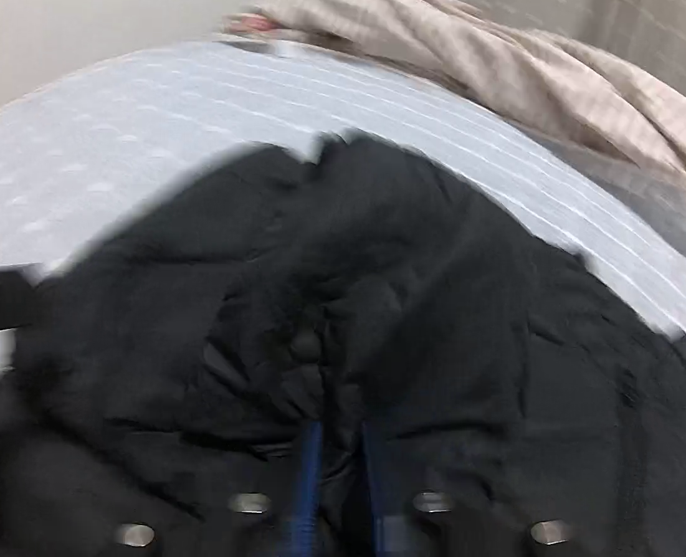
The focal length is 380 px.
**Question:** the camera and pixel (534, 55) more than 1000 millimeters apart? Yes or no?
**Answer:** No.

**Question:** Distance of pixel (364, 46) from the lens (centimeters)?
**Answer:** About 65.6 centimeters.

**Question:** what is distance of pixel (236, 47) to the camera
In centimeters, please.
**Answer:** About 69.7 centimeters.

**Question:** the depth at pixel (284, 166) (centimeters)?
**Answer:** About 23.5 centimeters.

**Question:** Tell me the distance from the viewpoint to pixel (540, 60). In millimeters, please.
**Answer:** About 519 millimeters.

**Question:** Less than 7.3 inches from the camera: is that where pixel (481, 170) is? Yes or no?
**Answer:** No.

